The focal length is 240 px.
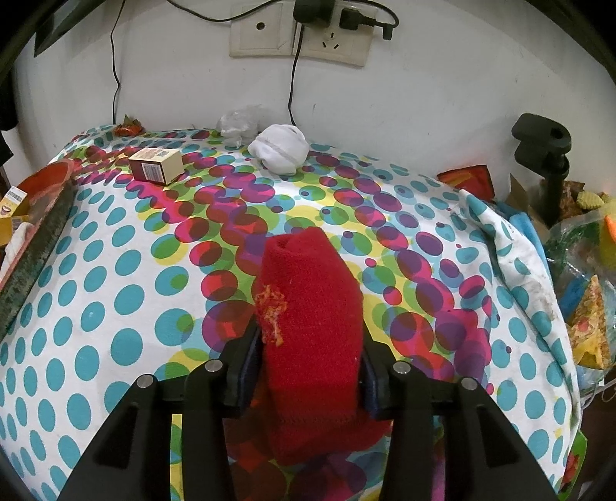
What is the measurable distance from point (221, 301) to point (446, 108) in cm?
30.3

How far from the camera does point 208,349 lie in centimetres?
11.3

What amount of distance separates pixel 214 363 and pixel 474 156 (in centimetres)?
34.2

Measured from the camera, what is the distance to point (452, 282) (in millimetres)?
160

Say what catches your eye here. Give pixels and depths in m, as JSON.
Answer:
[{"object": "polka-dot cloth", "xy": [115, 269], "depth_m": 0.133}]

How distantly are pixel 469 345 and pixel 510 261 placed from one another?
0.108 meters

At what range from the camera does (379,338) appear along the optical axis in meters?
0.127

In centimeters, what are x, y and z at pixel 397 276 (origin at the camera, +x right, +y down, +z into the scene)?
(6.4, 1.0, 15.8)

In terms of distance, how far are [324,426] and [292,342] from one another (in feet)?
0.122

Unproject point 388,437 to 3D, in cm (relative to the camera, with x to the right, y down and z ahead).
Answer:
(4.1, 8.9, 9.0)

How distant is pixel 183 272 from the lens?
5.55 inches

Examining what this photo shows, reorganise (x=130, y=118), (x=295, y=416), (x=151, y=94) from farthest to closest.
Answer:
(x=130, y=118) > (x=151, y=94) > (x=295, y=416)

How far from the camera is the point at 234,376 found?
0.232ft

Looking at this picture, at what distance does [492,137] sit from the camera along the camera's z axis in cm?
19.9

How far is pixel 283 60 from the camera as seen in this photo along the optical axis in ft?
0.670

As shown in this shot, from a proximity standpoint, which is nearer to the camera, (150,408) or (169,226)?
(150,408)

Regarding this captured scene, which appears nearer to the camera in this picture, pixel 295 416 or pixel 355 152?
pixel 295 416

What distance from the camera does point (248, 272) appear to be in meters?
0.147
